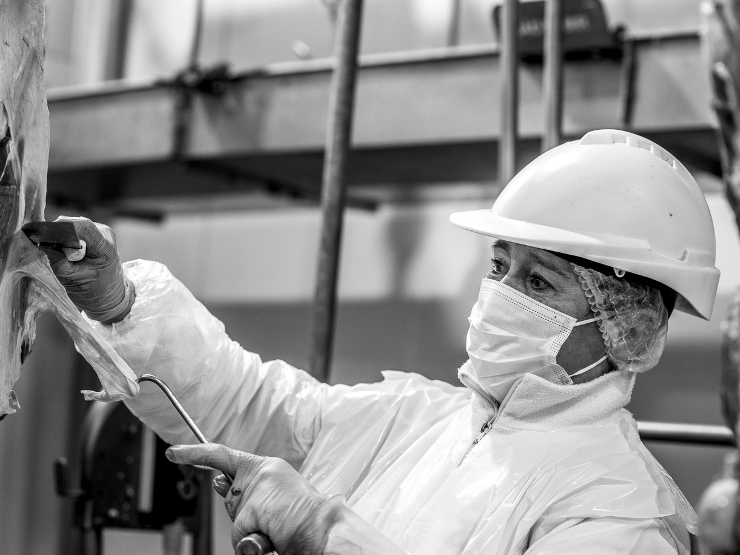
Where along the depth axis is the white glove at (262,497), counting from the camera in feet? Format: JSON Answer: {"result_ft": 5.1}
What distance is the white hard hat at (611,213) from the camera at in feet? Format: JSON Answer: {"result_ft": 5.7}
what is distance of the white face mask at (516,339) to the camera
I need it in feet. Format: JSON Answer: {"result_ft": 5.8}
For the log: distance between the white glove at (262,497) and the white face mask at (516,339) in feet? Format: JSON Answer: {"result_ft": 1.3}
depth from camera for the spot at (263,535)
I need it in feet. Format: JSON Answer: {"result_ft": 5.0}
Based on this photo, what's the distance between the white hard hat at (611,213) and the spot at (440,534) in feet? Format: JSON Answer: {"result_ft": 1.3}
Let me know the depth of the spot at (486,481). I need it in feet. Format: JSON Answer: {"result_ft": 5.7}
What's the depth to the spot at (94,246) in feet? Format: JSON Answer: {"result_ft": 5.4}
